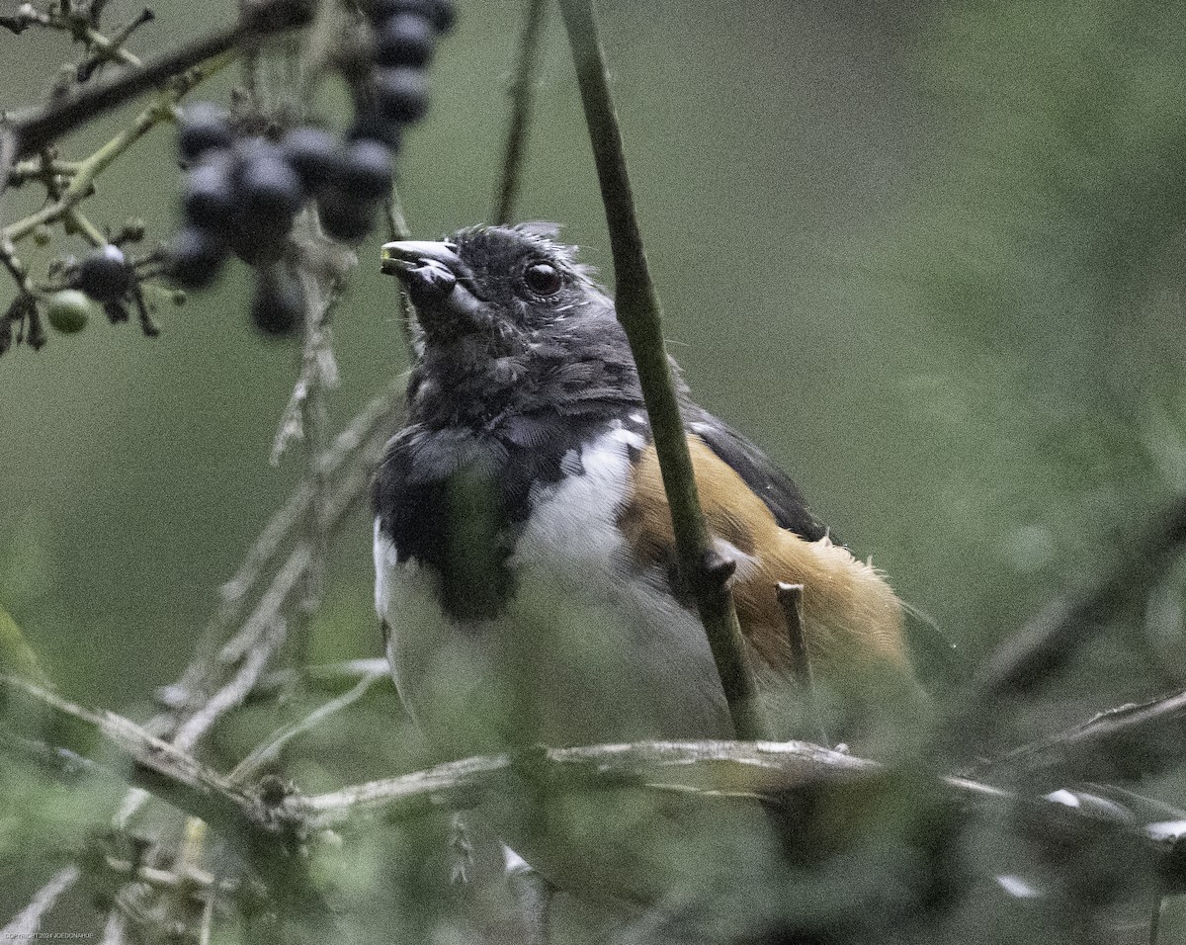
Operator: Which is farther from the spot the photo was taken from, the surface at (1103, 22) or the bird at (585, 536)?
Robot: It's the bird at (585, 536).
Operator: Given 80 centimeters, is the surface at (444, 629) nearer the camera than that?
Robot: yes
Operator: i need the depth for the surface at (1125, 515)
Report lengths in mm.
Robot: 235 millimeters, roughly.
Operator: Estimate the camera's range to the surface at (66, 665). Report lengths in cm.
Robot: Its depth is about 23 centimeters.
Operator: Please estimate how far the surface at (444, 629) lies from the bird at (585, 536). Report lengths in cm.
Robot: Just about 3 centimeters.
